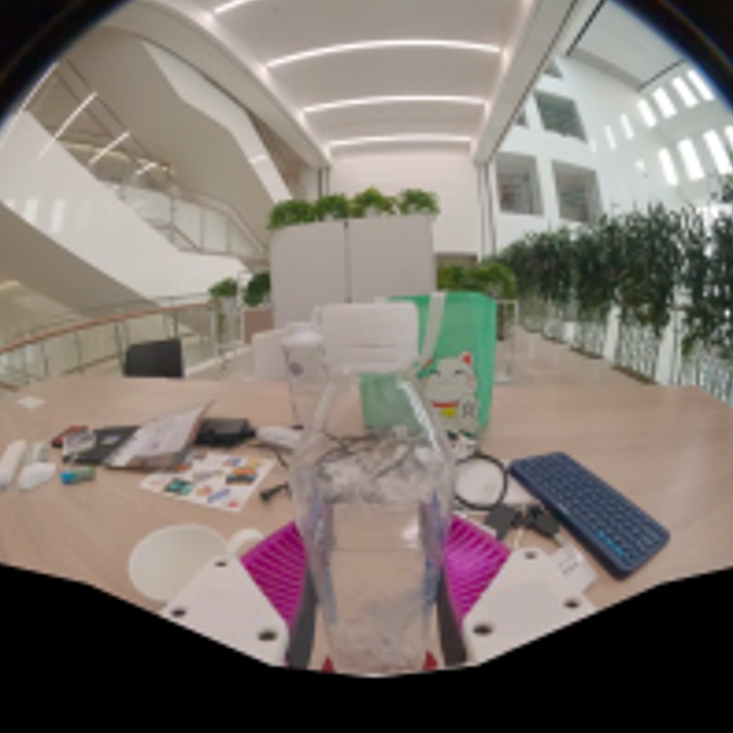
### distance the black keyboard near (590, 512) and the spot at (372, 257)
2.81 m.

### How far does the camera sit from the spot at (483, 309)?
0.55 m.

### Pick the nearer of the black keyboard near (590, 512) and the spot at (242, 142).
The black keyboard near (590, 512).

